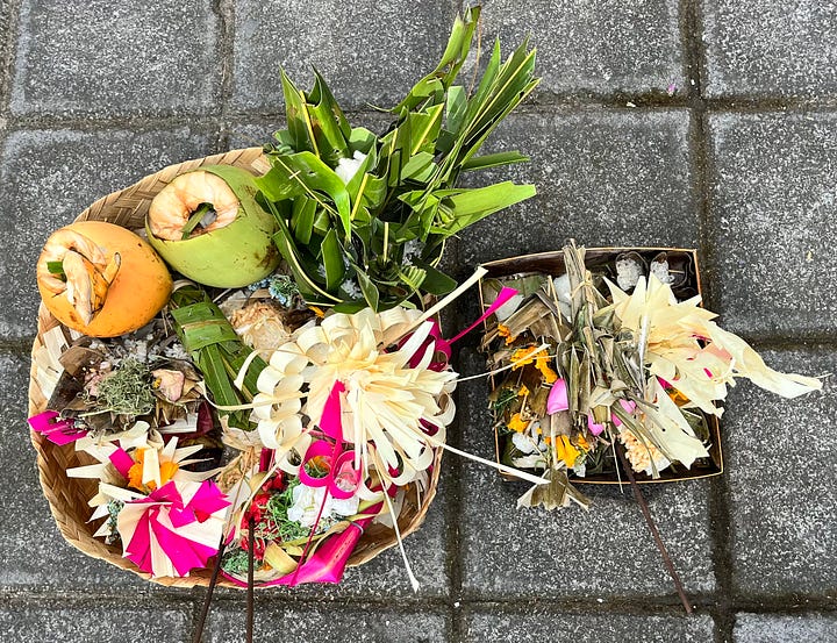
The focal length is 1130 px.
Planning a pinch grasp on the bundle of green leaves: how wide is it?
Somewhere near 0.28 m.

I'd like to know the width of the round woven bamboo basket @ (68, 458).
Somewhere near 0.48 m.

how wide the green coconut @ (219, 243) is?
0.15 m or so.

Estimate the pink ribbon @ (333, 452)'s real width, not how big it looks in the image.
roughly 0.05 m

